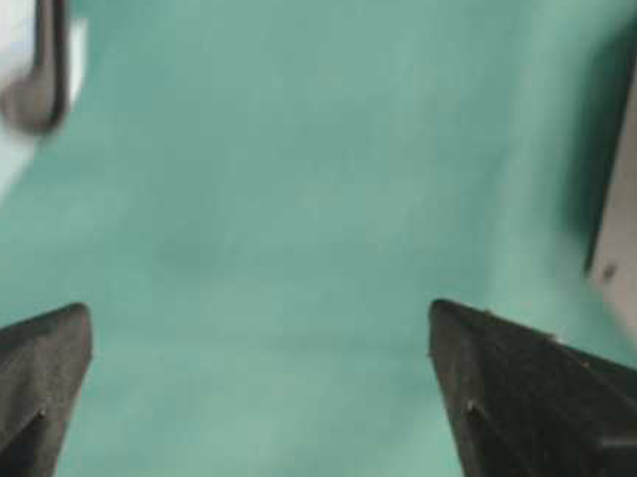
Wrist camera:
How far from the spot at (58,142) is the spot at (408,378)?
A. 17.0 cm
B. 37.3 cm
A.
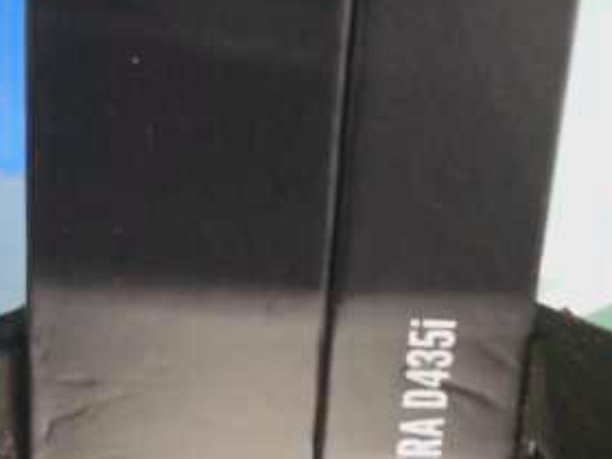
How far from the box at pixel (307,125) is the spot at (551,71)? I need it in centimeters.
2.3 cm
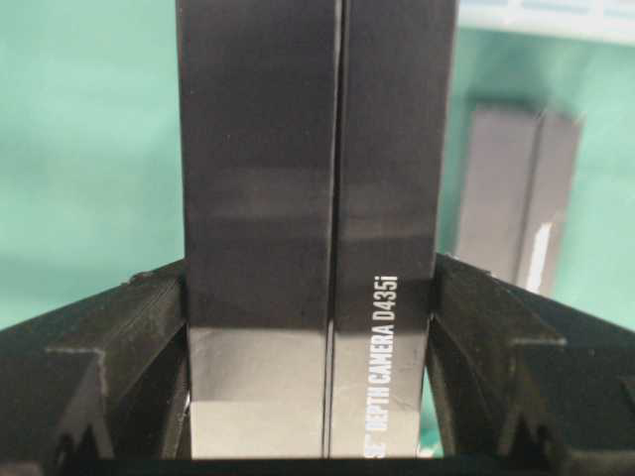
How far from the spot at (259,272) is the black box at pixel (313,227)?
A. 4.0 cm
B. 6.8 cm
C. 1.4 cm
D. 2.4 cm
C.
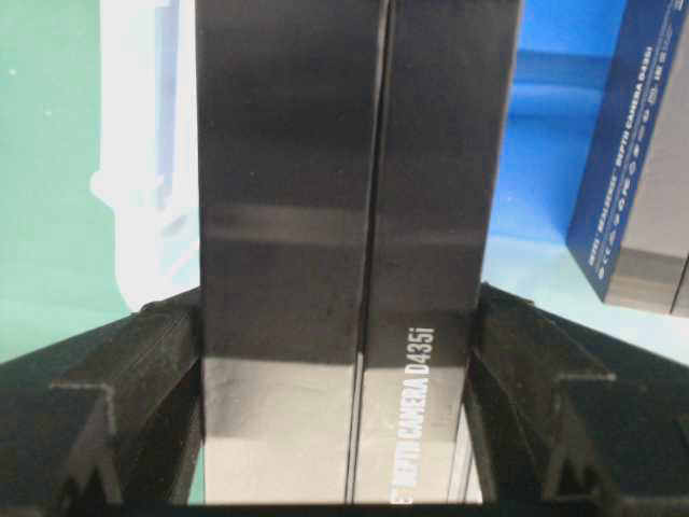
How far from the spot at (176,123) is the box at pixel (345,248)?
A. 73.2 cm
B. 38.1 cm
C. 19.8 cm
C.
